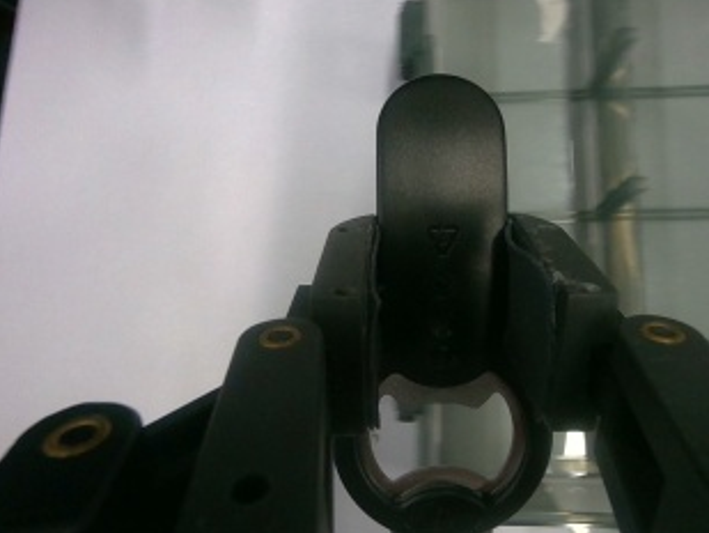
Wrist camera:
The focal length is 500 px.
> What depth would a depth sensor at the camera report for the surface at (x=76, y=113)? Give it in m.
0.231
> What depth would a depth sensor at the camera report for the black bottle opener located at (x=441, y=263)? Give it in m.
0.088
> What depth would a depth sensor at the camera report for the surface at (x=370, y=506)? Give it in m.
0.093
> What depth would a depth sensor at the camera report for the surface at (x=95, y=354)? Give it in m.
0.212
